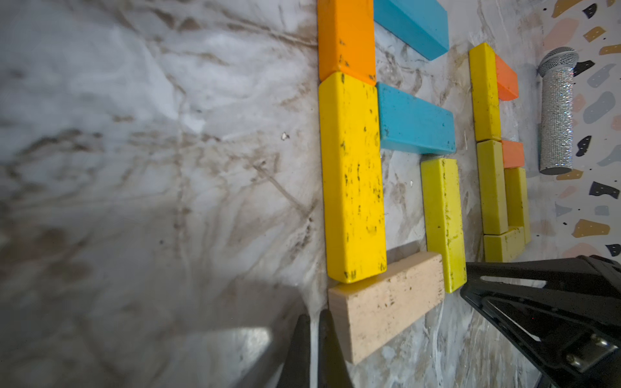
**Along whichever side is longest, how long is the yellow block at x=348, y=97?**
8.9 centimetres

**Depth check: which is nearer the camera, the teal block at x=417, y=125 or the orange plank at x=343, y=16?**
the orange plank

